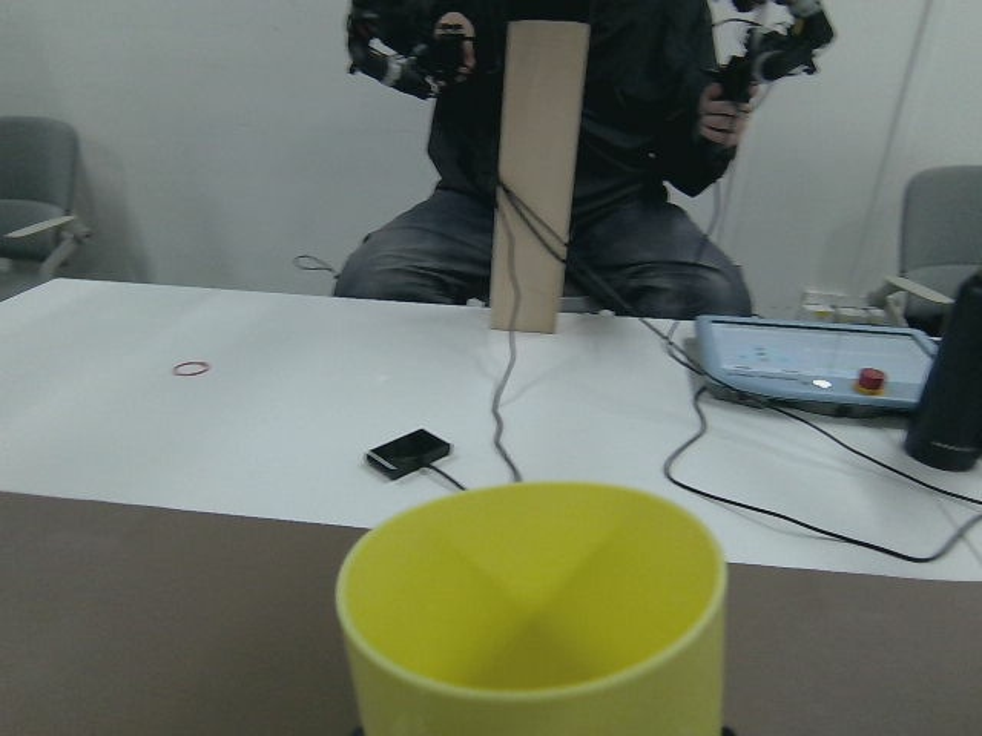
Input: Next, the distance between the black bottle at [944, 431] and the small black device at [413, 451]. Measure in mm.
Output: approx. 520 millimeters
